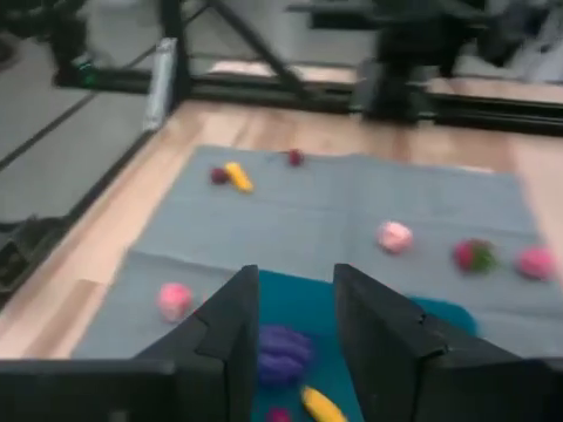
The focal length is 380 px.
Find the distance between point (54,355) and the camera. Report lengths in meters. 0.32
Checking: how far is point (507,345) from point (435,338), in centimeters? 34
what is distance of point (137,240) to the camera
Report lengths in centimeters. 43
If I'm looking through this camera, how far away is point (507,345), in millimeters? 340
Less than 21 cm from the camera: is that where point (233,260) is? No.
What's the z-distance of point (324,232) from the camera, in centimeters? 44
